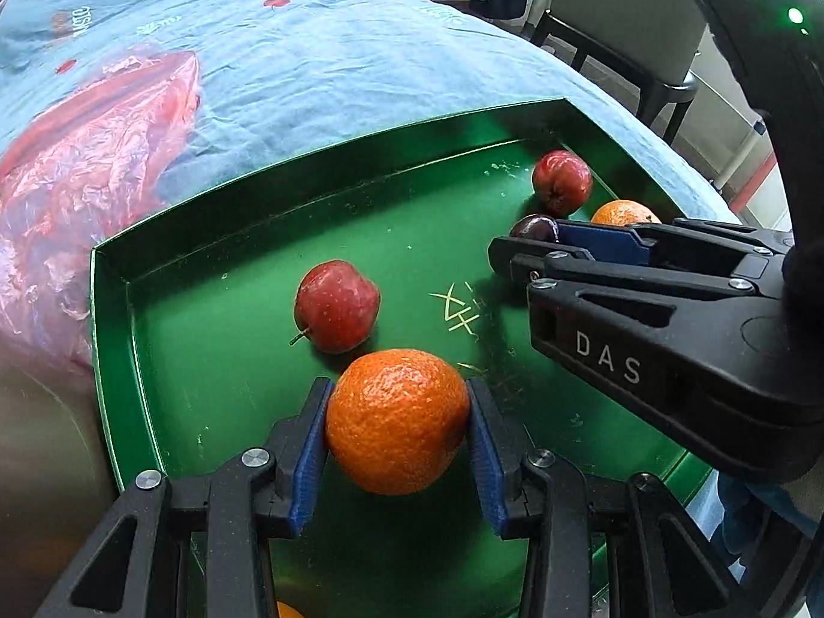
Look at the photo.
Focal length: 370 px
(1) In a horizontally flipped copy of this image, which side of the small red fruit at 338,303 would the smaller orange at 618,211 be on, right or left?
Solution: Left.
(2) Which way in the image should the small red fruit at 338,303 be dragged so it ends up nearer the smaller orange at 618,211, right or left?
Solution: Right.
